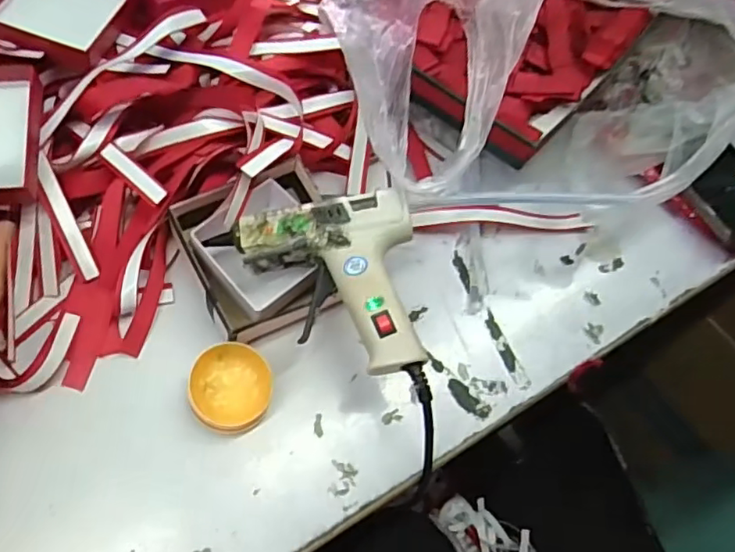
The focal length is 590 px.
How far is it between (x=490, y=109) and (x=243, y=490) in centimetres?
27.0

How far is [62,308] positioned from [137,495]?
0.444ft

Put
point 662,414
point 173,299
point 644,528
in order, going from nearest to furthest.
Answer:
point 173,299, point 644,528, point 662,414

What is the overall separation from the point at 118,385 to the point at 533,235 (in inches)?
12.71

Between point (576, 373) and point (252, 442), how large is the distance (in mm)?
227

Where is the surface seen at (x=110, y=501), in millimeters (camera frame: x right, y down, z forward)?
(-157, 138, 333)

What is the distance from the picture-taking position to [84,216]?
1.316 ft

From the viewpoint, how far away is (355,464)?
375 mm

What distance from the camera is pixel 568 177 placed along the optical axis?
0.463 metres

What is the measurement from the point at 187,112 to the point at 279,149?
7.9cm

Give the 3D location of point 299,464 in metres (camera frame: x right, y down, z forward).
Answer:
(-0.044, 0.120, 0.367)

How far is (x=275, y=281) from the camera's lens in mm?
412

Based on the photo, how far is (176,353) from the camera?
38.2cm

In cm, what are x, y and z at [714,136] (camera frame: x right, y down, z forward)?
(21.1, -8.5, 42.7)

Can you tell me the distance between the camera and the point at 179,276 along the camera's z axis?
0.404 metres

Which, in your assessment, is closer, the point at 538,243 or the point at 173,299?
the point at 173,299

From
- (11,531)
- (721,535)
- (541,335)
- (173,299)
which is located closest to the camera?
(11,531)

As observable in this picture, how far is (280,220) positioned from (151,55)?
0.551ft

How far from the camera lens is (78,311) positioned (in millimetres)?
374

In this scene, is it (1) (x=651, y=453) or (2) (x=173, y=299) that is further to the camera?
(1) (x=651, y=453)

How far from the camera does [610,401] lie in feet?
3.669

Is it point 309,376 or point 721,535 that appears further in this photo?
point 721,535

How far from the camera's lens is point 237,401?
36.4 centimetres
